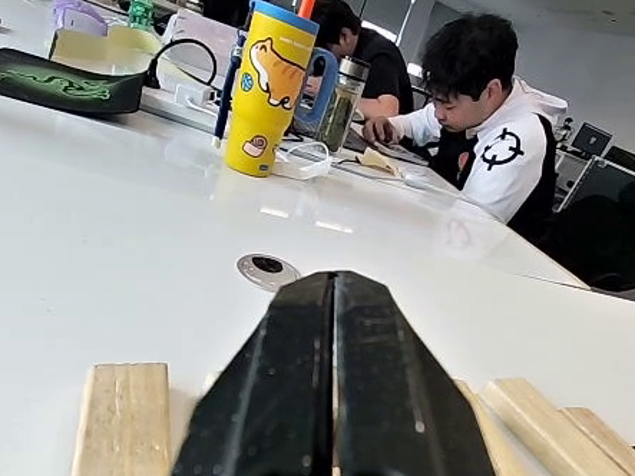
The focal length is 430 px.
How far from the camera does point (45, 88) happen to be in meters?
0.632

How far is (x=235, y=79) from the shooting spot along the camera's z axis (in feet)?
1.923

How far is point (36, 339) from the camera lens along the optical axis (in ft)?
0.763

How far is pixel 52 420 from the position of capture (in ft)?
0.642

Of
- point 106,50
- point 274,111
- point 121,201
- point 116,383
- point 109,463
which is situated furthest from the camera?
point 106,50

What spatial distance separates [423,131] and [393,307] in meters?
1.330

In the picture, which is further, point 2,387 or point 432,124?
point 432,124

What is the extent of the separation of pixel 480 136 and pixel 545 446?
94.4 cm

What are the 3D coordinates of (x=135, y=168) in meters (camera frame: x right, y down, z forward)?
(-0.199, -0.076, 0.486)

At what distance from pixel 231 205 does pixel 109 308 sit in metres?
0.228

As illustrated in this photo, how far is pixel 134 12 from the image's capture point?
1.303 metres

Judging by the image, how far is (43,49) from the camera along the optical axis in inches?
32.94

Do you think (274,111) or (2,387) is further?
(274,111)

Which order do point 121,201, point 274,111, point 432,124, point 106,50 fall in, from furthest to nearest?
1. point 432,124
2. point 106,50
3. point 274,111
4. point 121,201

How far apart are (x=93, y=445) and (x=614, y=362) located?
506 mm

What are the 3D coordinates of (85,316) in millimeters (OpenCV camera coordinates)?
(-136, 46, 258)

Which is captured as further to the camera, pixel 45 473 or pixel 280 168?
pixel 280 168

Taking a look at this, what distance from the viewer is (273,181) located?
0.611m

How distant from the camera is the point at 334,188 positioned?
2.253 feet

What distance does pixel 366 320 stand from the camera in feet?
0.235

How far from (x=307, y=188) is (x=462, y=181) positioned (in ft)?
2.060

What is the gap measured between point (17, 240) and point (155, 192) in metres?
0.154

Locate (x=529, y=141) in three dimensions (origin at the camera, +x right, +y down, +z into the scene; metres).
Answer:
(0.489, -0.222, 0.999)
